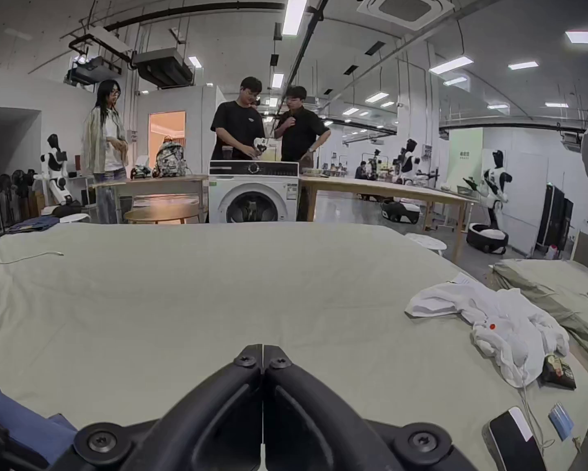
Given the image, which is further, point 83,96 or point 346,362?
point 83,96

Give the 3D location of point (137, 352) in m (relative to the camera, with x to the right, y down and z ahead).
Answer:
(-0.226, 0.173, 0.259)

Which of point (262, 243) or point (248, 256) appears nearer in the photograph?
point (248, 256)

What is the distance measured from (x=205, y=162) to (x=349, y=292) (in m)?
6.233

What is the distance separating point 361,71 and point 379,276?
10.058 m

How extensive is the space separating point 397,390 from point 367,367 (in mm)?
58

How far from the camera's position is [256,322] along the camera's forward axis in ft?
1.221

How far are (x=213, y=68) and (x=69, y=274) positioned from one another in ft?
31.253

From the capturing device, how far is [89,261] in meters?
0.482

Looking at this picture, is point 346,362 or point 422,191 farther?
point 422,191

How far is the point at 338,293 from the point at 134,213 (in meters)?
1.901

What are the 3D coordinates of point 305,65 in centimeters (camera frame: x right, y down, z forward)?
(66.7, -666.8, 764.6)

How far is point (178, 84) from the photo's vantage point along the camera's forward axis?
15.972 ft

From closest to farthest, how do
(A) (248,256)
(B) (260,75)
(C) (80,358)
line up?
(C) (80,358), (A) (248,256), (B) (260,75)

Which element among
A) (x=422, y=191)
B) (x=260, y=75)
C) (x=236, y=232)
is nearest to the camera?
(x=236, y=232)

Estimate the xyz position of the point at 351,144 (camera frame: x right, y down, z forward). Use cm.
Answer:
(209.9, -317.5, 770.5)

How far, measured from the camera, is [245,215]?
5.048 ft

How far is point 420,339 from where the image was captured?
1.132ft

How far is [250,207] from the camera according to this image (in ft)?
5.007

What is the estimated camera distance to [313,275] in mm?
557

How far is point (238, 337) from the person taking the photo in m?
0.333

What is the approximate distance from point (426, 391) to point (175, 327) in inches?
15.68

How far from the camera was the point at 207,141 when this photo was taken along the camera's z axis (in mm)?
5666
